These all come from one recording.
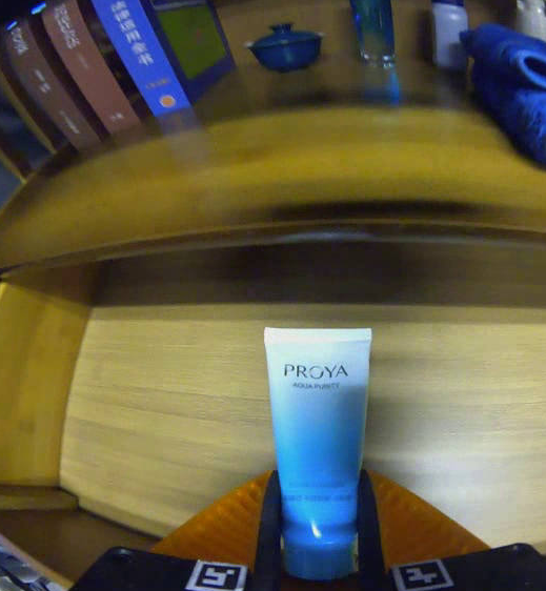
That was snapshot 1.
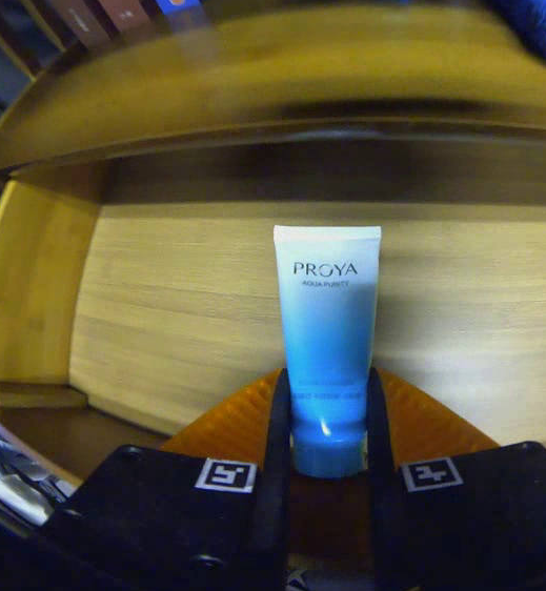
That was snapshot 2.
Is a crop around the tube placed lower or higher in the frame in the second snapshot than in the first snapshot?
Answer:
Higher.
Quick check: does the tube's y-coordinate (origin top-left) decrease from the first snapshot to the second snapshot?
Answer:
Yes.
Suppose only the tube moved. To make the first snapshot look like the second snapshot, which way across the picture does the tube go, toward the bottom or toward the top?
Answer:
Toward the top.
